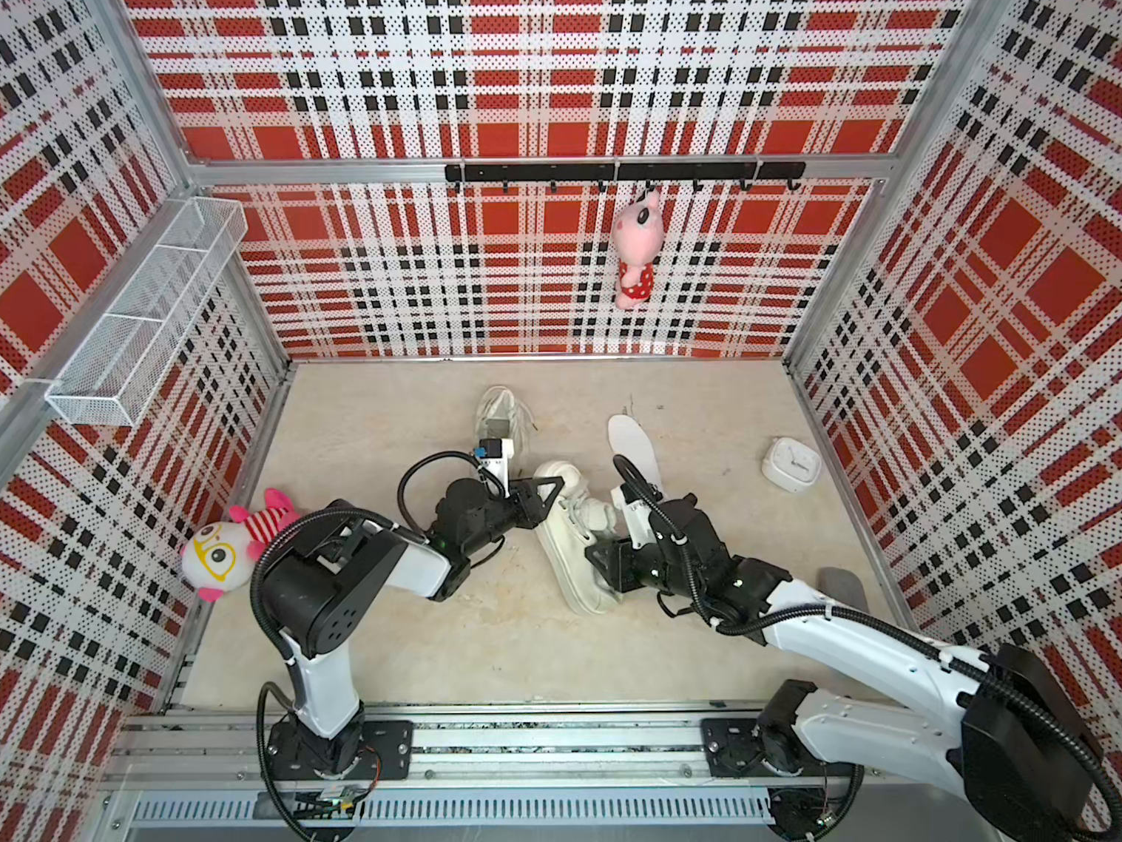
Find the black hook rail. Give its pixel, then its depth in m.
(597, 171), 0.902 m
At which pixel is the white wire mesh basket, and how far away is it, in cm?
(110, 376), 69.9 cm
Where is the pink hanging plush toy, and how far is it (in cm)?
(636, 231), 91.4 cm
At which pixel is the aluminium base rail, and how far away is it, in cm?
(467, 778), 74.1 cm
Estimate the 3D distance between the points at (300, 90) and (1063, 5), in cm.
101.3
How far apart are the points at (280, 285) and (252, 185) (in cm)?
21.6
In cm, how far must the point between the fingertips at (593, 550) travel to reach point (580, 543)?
2.5
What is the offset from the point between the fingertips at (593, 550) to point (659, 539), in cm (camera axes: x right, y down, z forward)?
5.2, -5.9, -18.1
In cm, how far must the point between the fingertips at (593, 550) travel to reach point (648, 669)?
20.0
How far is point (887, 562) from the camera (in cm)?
97.4
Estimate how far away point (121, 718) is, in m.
0.772
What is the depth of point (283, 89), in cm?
82.8
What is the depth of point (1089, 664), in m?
0.632
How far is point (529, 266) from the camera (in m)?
1.108
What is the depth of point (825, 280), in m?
1.101
